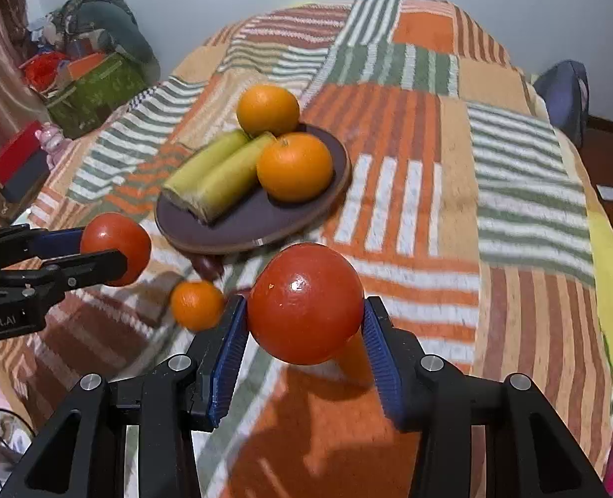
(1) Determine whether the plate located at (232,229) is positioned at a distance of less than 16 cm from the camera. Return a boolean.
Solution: false
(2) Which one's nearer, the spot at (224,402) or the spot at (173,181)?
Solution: the spot at (224,402)
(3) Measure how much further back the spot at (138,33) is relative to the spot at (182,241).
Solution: 88.1 cm
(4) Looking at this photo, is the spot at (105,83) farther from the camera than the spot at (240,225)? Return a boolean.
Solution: true
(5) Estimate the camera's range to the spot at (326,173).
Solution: 24.4 cm
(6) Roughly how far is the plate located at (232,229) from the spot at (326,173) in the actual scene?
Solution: 9.2 cm
